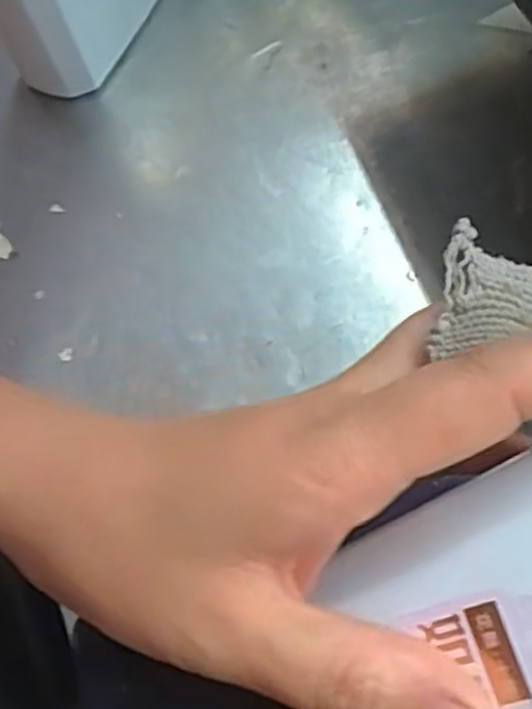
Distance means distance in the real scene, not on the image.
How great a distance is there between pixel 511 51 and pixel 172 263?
221mm

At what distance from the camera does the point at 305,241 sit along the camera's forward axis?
0.39 meters

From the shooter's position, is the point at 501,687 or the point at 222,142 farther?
the point at 222,142

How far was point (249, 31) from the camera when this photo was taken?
0.42 meters

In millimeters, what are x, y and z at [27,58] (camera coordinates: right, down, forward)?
(-125, -156, 391)

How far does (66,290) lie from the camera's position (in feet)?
1.24

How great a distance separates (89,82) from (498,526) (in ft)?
1.11

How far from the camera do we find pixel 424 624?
6.66 inches

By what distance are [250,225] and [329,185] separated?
50 mm

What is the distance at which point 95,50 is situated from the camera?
1.297 feet

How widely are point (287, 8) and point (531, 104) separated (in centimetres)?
15.2

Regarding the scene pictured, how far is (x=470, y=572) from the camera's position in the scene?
0.17 meters

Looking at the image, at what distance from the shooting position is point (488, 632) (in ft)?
0.53

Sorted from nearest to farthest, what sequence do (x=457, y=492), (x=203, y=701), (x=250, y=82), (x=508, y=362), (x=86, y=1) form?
1. (x=508, y=362)
2. (x=457, y=492)
3. (x=203, y=701)
4. (x=86, y=1)
5. (x=250, y=82)

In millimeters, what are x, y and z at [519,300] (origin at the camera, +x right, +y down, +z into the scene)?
(58, -13, 174)

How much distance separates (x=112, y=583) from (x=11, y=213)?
26.9 cm

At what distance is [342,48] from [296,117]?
54mm

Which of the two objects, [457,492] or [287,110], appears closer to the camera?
[457,492]

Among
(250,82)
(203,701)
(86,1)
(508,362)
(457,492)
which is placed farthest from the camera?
(250,82)

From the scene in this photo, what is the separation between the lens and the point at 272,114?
1.330ft

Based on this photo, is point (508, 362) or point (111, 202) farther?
point (111, 202)

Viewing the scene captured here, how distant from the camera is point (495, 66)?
405mm

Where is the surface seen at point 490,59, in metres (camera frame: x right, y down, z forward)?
(0.124, -0.163, 0.408)
